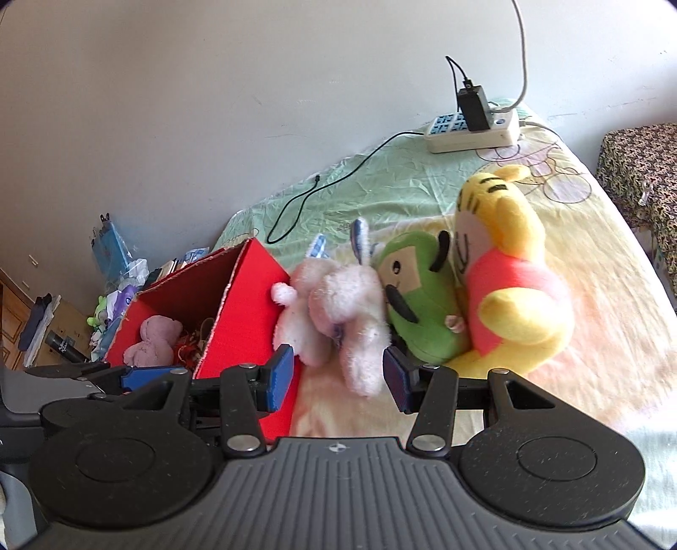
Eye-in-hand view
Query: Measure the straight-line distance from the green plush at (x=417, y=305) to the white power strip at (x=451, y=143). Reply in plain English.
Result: distance from the green plush at (x=417, y=305) to the white power strip at (x=451, y=143) is roughly 34.8 centimeters
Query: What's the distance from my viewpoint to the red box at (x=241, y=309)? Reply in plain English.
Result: Relative to the camera, the red box at (x=241, y=309) sits at a depth of 29.1 centimeters.
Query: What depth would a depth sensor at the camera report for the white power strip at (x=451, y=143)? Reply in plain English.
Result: Measured from the camera, the white power strip at (x=451, y=143) is 46.6 centimeters away.
